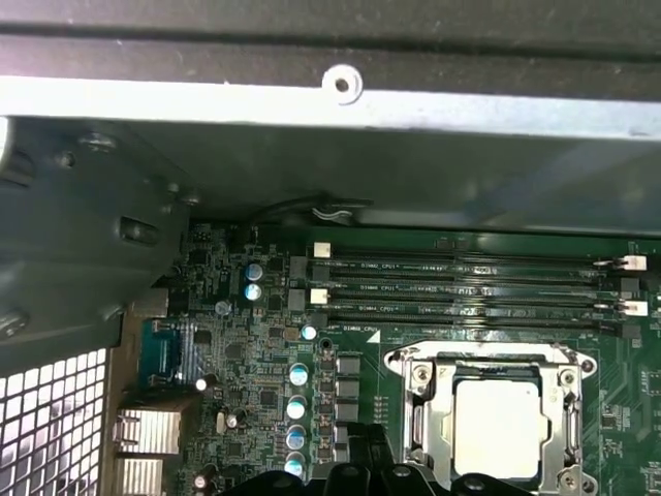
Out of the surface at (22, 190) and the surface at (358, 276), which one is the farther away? the surface at (358, 276)
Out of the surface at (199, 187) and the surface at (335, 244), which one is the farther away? the surface at (335, 244)
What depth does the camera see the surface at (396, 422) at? 19.1 cm
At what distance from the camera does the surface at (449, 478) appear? 18.3 cm
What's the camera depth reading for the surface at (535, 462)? 18.4 cm
